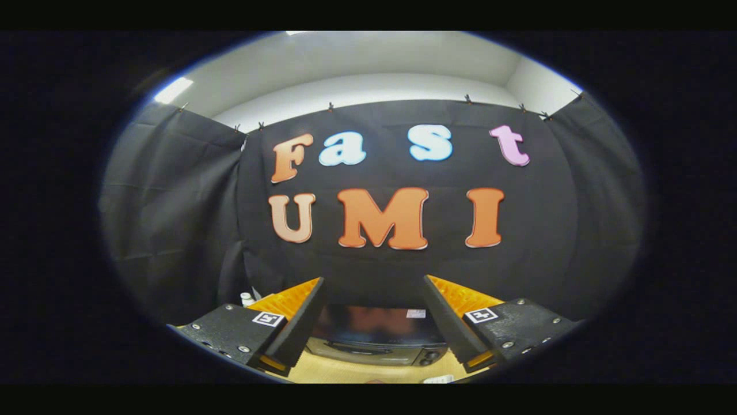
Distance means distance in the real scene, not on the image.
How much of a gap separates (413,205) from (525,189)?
1.867ft

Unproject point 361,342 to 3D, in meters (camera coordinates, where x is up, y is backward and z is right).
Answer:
(-0.441, -0.444, -0.035)

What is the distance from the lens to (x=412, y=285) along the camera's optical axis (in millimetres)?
740

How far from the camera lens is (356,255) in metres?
0.800

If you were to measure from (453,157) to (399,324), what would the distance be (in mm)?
793

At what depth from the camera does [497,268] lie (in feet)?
2.207

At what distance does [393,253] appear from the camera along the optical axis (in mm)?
767

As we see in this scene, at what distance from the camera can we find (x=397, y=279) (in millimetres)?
755

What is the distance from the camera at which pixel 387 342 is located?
0.440 meters

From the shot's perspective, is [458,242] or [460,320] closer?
[460,320]

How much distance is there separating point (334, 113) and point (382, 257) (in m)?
0.885

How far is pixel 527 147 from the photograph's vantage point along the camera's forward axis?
0.672m

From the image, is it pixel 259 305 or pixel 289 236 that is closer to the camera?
pixel 259 305

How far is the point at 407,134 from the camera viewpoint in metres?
0.791

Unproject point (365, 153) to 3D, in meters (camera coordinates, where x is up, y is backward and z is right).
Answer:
(0.326, -0.823, -0.037)

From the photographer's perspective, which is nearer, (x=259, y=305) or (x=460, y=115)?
(x=259, y=305)

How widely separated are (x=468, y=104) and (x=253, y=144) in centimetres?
133.1
